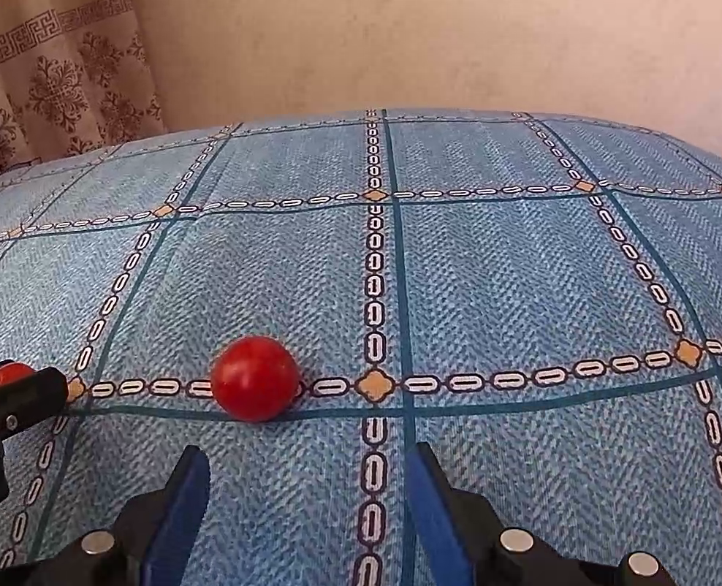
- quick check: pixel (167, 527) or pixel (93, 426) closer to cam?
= pixel (167, 527)
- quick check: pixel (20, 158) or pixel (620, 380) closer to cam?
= pixel (620, 380)
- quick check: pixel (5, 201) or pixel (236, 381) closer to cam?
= pixel (236, 381)
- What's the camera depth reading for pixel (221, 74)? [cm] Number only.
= 91.5
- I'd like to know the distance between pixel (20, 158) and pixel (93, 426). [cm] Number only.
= 59.8
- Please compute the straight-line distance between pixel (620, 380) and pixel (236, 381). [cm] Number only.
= 13.5
